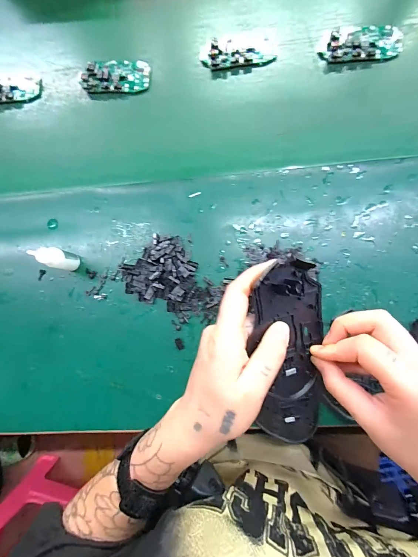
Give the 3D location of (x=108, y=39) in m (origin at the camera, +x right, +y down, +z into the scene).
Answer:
(-0.141, -0.337, 0.407)

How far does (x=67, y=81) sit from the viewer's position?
403mm

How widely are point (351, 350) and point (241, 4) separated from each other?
0.469 m

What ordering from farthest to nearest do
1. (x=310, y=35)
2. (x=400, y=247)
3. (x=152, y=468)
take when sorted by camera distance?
(x=310, y=35), (x=400, y=247), (x=152, y=468)

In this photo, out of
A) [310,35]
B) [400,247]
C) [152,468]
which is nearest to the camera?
[152,468]

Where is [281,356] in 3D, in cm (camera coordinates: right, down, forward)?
(5.5, 5.8, 21.7)

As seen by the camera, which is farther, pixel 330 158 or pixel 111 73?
pixel 111 73

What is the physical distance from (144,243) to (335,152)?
0.256m

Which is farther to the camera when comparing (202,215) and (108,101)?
(108,101)

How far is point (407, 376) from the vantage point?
0.190 meters

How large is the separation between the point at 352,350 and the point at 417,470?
0.299 ft

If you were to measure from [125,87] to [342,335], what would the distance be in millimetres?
406

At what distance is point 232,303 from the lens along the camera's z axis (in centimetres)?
21.8

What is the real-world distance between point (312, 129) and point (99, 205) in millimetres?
283

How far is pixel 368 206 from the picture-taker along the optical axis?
33.6 cm

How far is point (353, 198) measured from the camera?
1.112 feet

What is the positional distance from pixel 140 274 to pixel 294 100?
0.294m

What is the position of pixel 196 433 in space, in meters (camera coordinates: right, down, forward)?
(-0.009, 0.118, 0.219)

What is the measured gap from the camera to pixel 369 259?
0.333 meters

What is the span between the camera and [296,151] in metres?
0.355

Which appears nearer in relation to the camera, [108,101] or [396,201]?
[396,201]

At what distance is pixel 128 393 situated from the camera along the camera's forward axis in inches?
13.73

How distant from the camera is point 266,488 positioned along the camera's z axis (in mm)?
262
